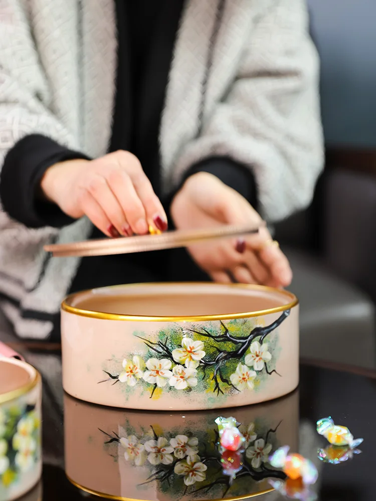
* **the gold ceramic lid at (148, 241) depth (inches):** 30
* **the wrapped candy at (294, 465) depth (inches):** 26
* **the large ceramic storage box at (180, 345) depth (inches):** 30
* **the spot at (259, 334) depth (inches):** 31
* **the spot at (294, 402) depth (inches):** 32
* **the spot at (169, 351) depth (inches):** 30
